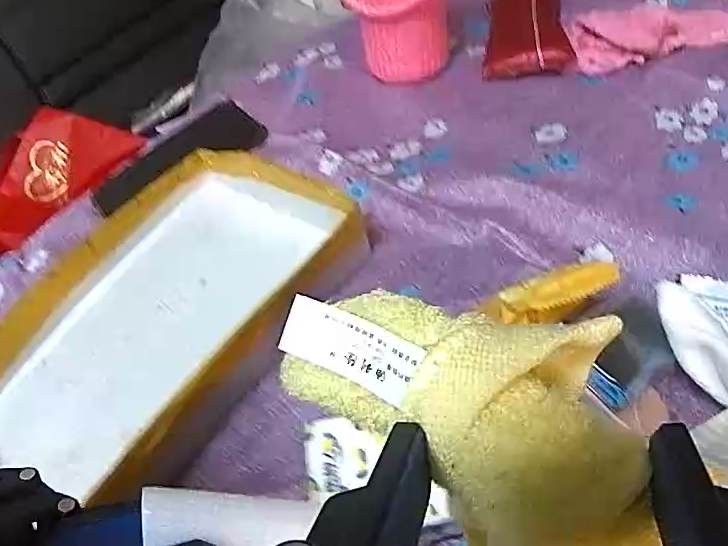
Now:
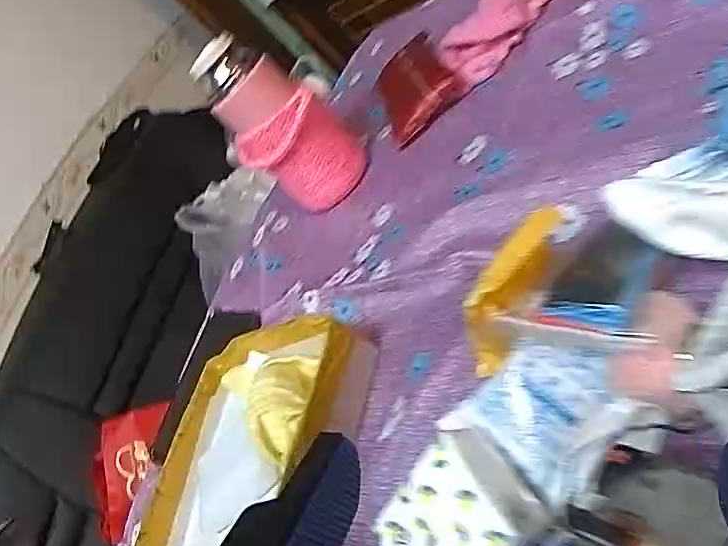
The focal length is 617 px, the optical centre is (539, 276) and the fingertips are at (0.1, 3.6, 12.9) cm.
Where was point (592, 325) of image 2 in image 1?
[596, 388]
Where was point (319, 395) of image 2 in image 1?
[308, 268]
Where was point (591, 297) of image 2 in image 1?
[605, 364]
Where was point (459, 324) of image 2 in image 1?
[463, 290]
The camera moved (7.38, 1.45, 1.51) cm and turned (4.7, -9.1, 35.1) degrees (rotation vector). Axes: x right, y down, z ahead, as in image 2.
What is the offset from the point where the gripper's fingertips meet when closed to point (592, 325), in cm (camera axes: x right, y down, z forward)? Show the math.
Same point in image 1: (596, 388)
Lens distortion: small
Without the rotation = (596, 388) rotated by (-4.7, 9.1, -35.1) degrees = (766, 357)
Shift in x = 766 − 592 = 174 px
Pixels from centre = 766 − 539 = 227 px
Depth = (focal length × move right − pixels from centre × move ahead) / shift = (617 × 7.38 − 227 × 1.51) / 174 = (4553.46 − 342.77) / 174 = 4210.69 / 174 = 24.2 cm
Right of the camera = (x − centre x) × depth / focal length = (592 − 539) × 24.2 / 617 = 2.1 cm
Down from the camera = (y − centre y) × depth / focal length = (325 − 276) × 24.2 / 617 = 1.9 cm
Offset = (right, down, depth) − fingertips = (2.1, 1.9, 24.2) − (0.1, 3.6, 12.9) = (2.0, -1.7, 11.3) cm
Is that point where the fingertips would close? no
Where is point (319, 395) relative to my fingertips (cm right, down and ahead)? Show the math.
Same point in image 1: (308, 268)
Lens distortion: noticeable, but triangulation still works here
Without the rotation = (308, 268) rotated by (-4.7, 9.1, -35.1) degrees = (457, 417)
Shift in x = 457 − 319 = 138 px
Pixels from centre = 457 − 539 = -82 px
Depth = (focal length × move right − pixels from centre × move ahead) / shift = (617 × 7.38 − (-82) × 1.51) / 138 = (4553.46 − (-123.82)) / 138 = 4677.28 / 138 = 33.9 cm
Right of the camera ≈ -12.8 cm
Down from the camera ≈ 6.9 cm
Offset = (right, down, depth) − fingertips = (-12.8, 6.9, 33.9) − (0.1, 3.6, 12.9) = (-12.9, 3.3, 21.0) cm
Is that point where the fingertips would close? no
